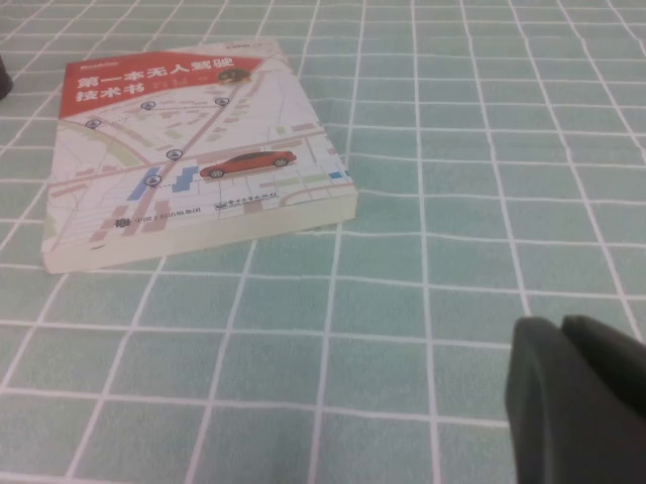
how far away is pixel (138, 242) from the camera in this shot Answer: Pixel (138, 242) lies at roughly 12.2 in from the camera.
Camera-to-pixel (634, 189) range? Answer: As far as I can tell, pixel (634, 189) is 13.6 in from the camera.
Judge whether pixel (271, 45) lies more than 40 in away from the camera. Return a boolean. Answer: False
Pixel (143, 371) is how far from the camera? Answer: The distance from the camera to pixel (143, 371) is 10.3 in.
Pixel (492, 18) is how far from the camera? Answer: From where the picture was taken, pixel (492, 18) is about 20.9 in away.
